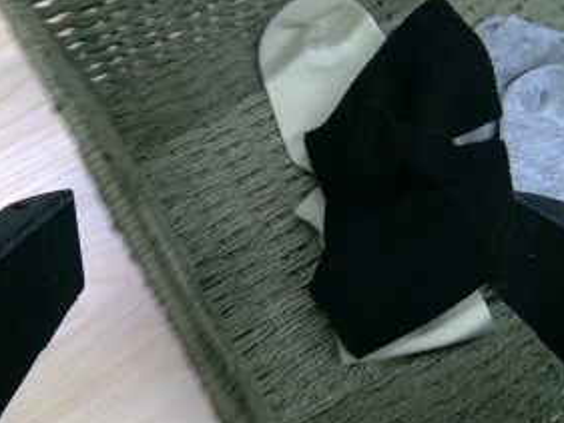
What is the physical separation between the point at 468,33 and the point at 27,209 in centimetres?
20.2

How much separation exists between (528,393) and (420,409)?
5.7cm

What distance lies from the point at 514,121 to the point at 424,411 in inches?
6.17

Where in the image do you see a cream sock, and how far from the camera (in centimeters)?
(310, 61), 25.3 centimeters

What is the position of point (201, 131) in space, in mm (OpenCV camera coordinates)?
(-46, -46, 248)

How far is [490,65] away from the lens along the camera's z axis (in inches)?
8.07

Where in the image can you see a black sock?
[416,207]

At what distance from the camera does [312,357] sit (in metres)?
0.228

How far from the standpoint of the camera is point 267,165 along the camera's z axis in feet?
0.809

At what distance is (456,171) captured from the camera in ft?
0.676

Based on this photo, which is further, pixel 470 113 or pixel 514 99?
pixel 514 99

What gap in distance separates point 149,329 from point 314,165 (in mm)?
124

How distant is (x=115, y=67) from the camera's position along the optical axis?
0.227 m

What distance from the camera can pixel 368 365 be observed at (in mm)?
229

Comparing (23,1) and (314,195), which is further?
(314,195)

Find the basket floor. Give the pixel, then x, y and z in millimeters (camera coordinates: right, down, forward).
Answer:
(235,167), at (-26, -25, 245)

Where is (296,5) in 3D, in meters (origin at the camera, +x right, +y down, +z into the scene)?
(0.008, -0.119, 0.248)

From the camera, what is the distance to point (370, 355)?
221 millimetres

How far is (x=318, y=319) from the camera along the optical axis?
0.760 ft

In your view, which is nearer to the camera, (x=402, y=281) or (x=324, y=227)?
(x=402, y=281)
